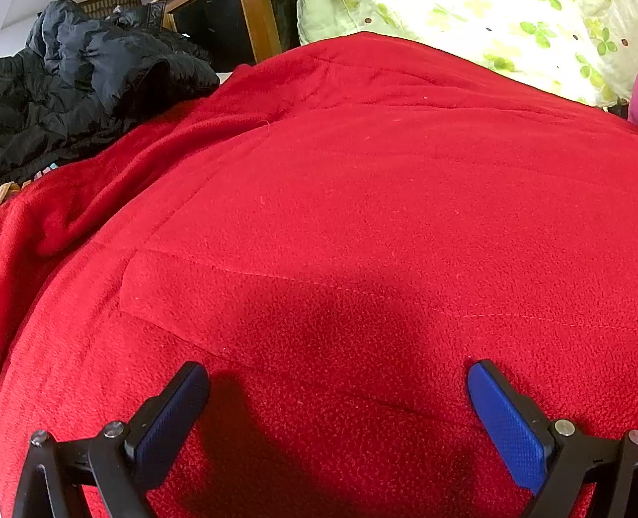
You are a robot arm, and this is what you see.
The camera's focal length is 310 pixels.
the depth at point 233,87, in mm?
Approx. 400 millimeters.
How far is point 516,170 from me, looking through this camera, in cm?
Approx. 19.0 centimeters.
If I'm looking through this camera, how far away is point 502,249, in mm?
Approx. 138 millimeters.
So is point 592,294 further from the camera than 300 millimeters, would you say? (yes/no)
No.
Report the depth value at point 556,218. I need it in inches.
Approx. 5.7 inches.
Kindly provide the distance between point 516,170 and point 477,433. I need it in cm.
Approx. 19.3 centimeters.
